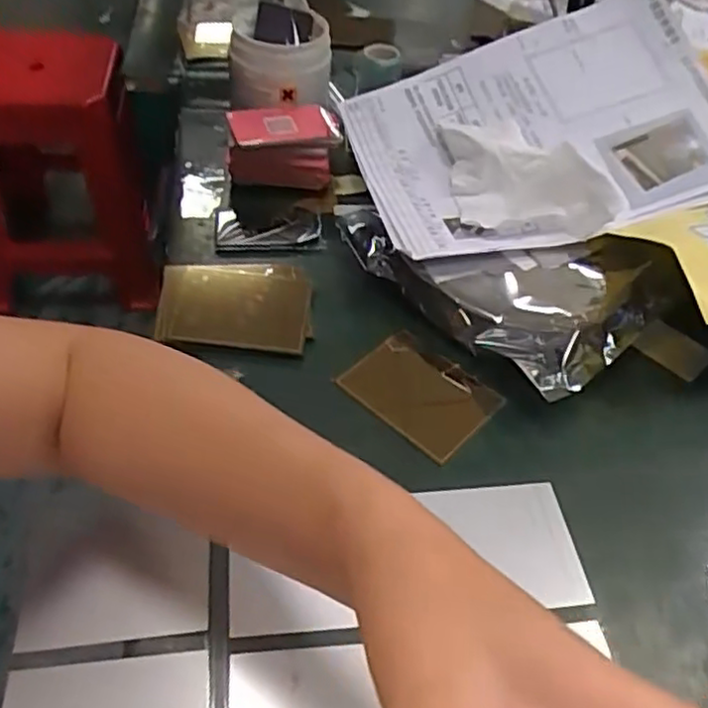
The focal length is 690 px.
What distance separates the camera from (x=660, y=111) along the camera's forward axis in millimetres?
564

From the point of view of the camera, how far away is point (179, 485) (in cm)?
29.2

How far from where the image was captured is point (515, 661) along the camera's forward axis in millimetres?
183

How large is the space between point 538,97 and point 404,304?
0.730 feet

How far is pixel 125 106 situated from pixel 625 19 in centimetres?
90.9

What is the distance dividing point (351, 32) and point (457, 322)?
0.490 meters

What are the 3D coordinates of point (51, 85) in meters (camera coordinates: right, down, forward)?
(-0.587, -0.520, 1.329)

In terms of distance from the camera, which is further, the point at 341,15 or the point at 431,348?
the point at 341,15

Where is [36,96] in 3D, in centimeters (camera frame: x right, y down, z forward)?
(-61.9, -50.2, 133.7)

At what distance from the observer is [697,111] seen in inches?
21.94

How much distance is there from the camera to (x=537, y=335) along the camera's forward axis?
1.584ft

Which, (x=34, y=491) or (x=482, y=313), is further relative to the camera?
(x=34, y=491)

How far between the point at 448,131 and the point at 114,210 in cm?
97.5

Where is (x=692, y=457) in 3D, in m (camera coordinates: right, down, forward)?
(0.220, 0.067, 0.446)

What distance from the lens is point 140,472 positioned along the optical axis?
0.303 meters

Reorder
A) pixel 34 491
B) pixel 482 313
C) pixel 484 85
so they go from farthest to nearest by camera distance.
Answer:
pixel 34 491
pixel 484 85
pixel 482 313

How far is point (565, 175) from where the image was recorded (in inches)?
20.38

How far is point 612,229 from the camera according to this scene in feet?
1.714

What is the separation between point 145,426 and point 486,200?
0.352 m

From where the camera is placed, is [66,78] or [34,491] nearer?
[34,491]

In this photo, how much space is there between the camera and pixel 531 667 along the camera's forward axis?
0.598 ft

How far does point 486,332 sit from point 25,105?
1.209 m

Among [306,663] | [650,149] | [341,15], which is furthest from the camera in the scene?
[341,15]
